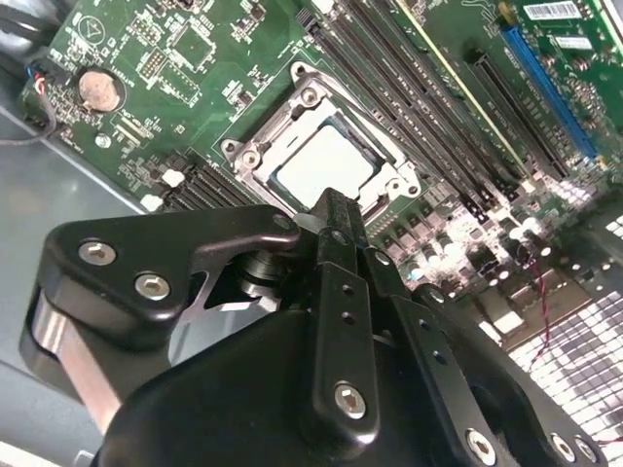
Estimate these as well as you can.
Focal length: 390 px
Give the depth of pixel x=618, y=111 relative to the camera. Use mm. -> 161 mm
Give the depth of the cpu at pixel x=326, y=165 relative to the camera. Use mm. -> 216 mm
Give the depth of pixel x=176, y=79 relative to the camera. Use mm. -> 201 mm
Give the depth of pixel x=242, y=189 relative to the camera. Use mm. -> 231 mm
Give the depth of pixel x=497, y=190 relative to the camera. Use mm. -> 225 mm
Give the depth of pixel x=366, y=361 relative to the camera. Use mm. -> 73 mm
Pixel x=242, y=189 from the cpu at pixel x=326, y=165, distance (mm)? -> 53 mm
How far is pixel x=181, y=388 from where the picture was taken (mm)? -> 59 mm
